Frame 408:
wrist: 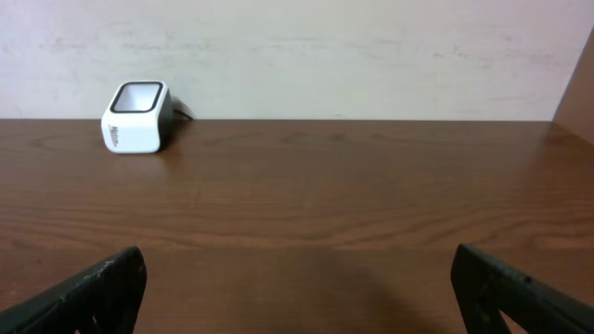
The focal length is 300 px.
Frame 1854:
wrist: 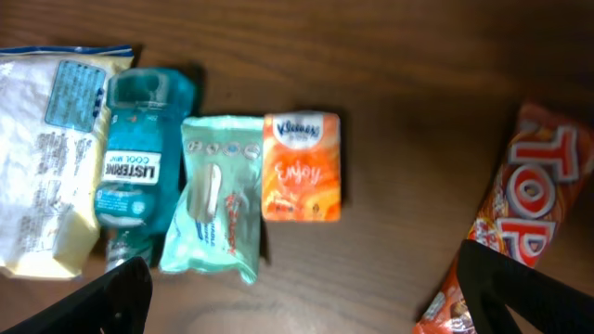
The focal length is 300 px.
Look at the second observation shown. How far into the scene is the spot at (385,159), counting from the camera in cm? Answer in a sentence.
The distance between the lens and the spot at (385,159) is 22.2 cm.
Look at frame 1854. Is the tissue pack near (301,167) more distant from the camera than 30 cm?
No.
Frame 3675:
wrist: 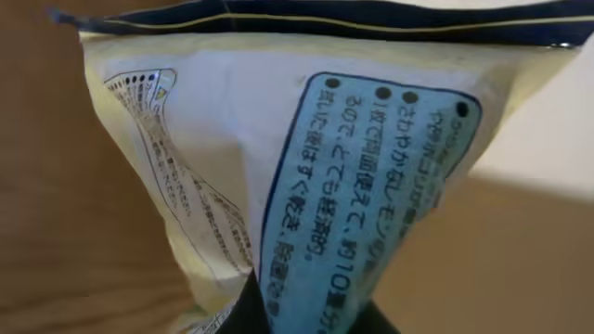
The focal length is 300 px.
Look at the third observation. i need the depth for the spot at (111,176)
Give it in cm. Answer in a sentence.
The camera sees the spot at (111,176) at a depth of 22.3 cm.
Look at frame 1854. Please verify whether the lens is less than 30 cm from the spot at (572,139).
Yes.
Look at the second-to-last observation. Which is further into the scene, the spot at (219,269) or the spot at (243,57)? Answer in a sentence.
Between the spot at (219,269) and the spot at (243,57), the more distant from the lens is the spot at (243,57).
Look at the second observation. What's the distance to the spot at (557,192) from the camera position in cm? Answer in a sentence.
The z-distance from the camera to the spot at (557,192) is 17.8 cm.
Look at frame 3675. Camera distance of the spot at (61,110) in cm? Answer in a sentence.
Along the camera's viewing axis, the spot at (61,110) is 19.1 cm out.
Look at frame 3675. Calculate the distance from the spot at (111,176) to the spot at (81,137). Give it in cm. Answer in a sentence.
A straight line from the spot at (111,176) to the spot at (81,137) would be 3.5 cm long.
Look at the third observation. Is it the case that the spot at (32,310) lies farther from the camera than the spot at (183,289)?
No.
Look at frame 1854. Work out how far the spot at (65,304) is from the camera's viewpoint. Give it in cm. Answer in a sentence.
The z-distance from the camera to the spot at (65,304) is 6.5 cm.
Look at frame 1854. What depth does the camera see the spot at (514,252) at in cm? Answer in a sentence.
The spot at (514,252) is at a depth of 17.7 cm.
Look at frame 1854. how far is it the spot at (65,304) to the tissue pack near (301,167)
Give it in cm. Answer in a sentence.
The spot at (65,304) and the tissue pack near (301,167) sit about 15.3 cm from each other.
